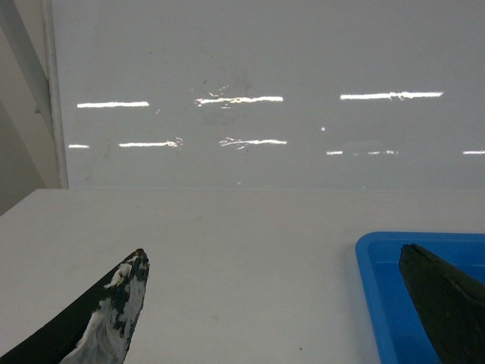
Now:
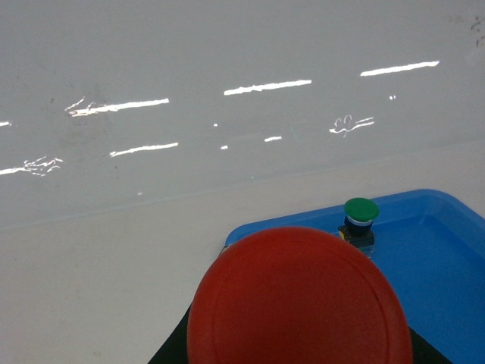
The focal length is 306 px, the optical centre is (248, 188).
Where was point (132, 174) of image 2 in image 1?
[261, 160]
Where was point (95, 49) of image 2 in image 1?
[251, 36]
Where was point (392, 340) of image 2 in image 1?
out of view
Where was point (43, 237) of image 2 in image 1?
[177, 203]
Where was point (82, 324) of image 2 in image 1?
[204, 288]
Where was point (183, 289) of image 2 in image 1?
[301, 281]
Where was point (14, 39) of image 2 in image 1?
[187, 25]
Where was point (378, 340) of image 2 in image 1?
out of view
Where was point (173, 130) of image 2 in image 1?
[308, 121]
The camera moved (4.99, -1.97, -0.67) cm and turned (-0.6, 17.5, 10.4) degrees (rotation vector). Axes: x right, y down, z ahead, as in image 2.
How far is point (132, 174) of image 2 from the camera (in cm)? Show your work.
Same point in image 1: (261, 160)
Lens distortion: small
Without the rotation = (261, 160) rotated by (0.6, -17.5, -10.4) degrees = (160, 162)
Disparity in x = 160 - 132 = 28 px
Pixels from centre = 160 - 248 = -88 px
Depth = (focal length * move right - pixels from centre * move ahead) / disparity = (306 * 4.99 - (-88) * (-0.67)) / 28 = (1526.94 - 58.96) / 28 = 1467.98 / 28 = 52.4 cm
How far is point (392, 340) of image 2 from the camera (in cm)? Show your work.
Same point in image 1: out of view, so can't triangulate
Depth: about 6.2 cm
